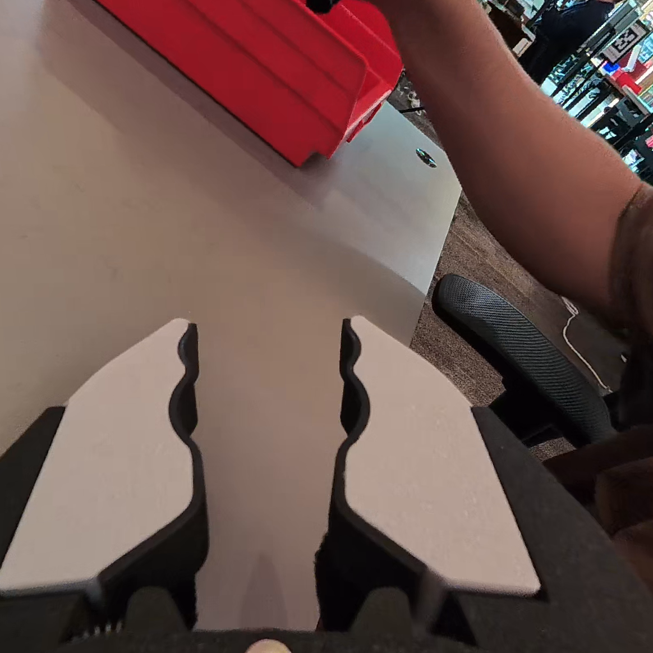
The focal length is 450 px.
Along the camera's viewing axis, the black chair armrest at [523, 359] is 44.3 cm out.
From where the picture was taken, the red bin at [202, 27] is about 36.4 cm away.
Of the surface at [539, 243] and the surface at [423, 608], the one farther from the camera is the surface at [539, 243].
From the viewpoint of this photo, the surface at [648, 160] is 324.6 cm away.
